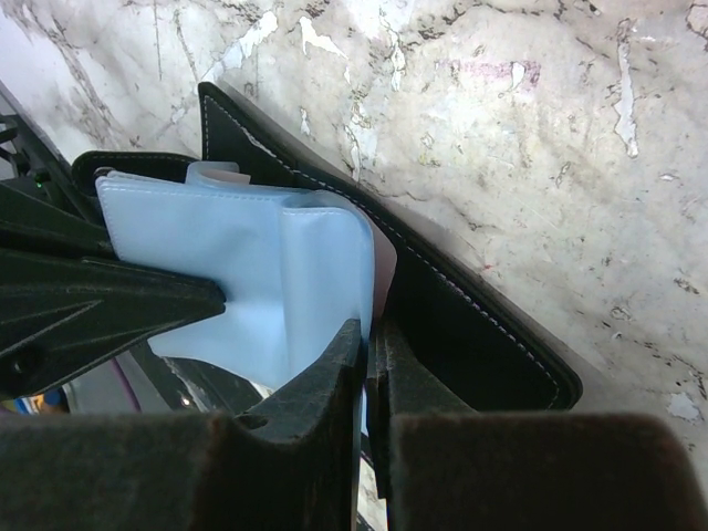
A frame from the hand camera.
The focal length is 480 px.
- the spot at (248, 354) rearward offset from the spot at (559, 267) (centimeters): 7.4
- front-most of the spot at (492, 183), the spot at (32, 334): spot at (492, 183)
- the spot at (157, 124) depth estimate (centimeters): 22.8
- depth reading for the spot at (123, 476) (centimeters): 3.2
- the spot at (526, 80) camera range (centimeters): 9.6
